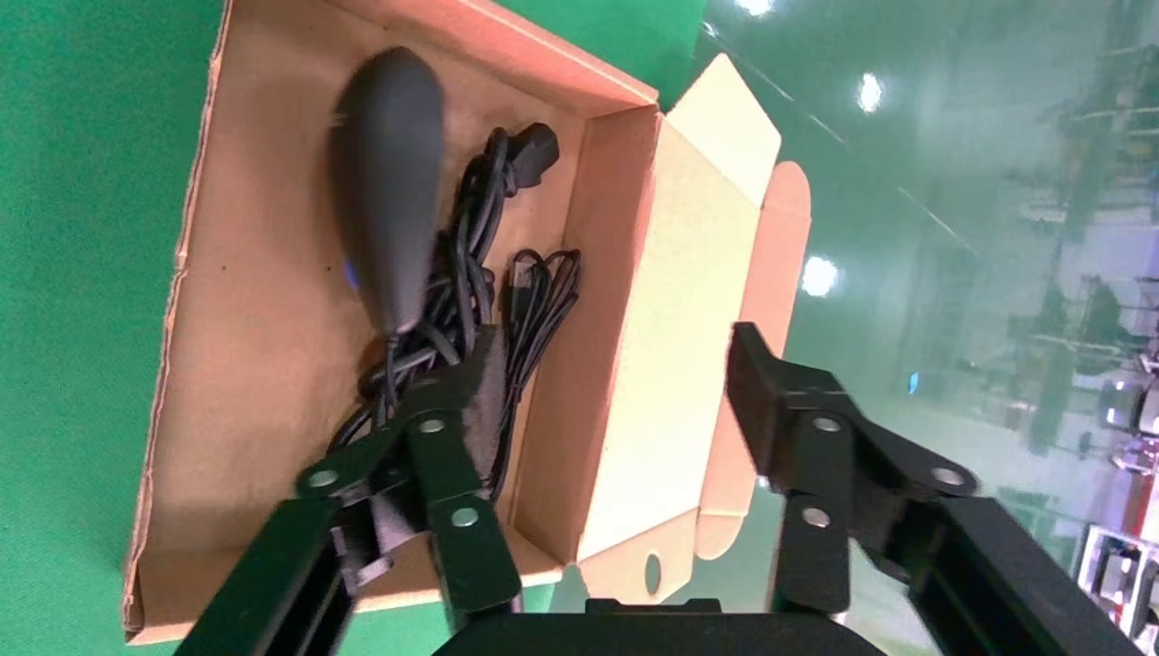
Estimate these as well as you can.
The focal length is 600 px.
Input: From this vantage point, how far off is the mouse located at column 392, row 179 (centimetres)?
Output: About 22.6 cm from the camera.
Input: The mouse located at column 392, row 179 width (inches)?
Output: roughly 1.6 in
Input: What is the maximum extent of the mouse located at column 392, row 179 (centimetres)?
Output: I make the mouse located at column 392, row 179 about 11.1 cm.
